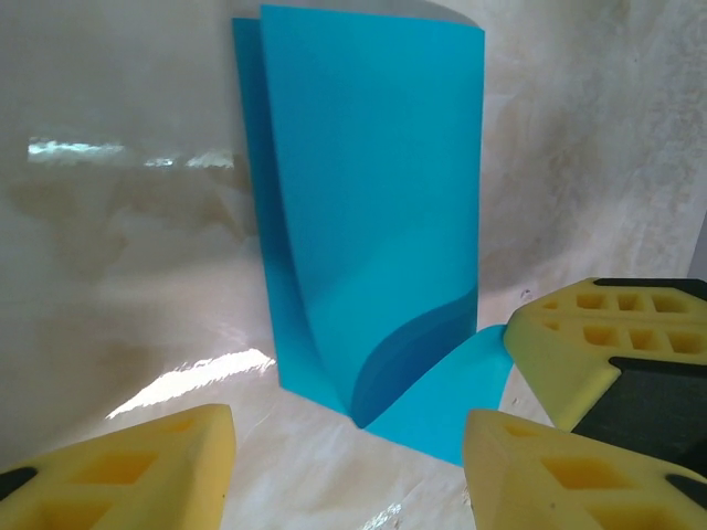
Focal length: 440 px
Q1. If I'm the end effector, what's the offset to the blue paper seen at [361, 104] from my fingertips?
A1. Right by 0.3 centimetres, up by 6.0 centimetres, forward by 5.6 centimetres.

